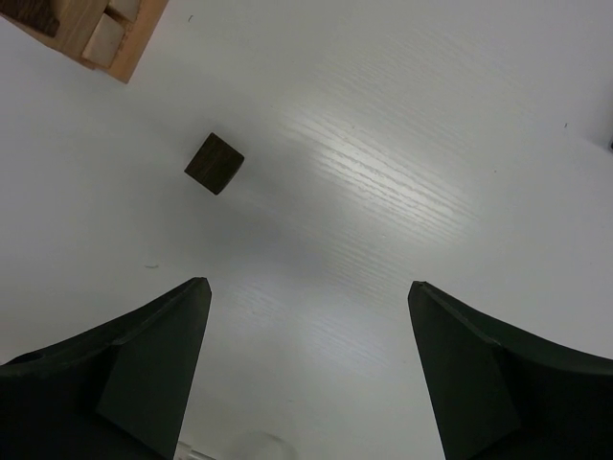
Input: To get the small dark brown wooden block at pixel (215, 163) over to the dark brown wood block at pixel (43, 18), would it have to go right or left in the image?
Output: Left.
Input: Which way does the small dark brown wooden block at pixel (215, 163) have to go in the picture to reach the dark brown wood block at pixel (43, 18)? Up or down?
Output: Up.
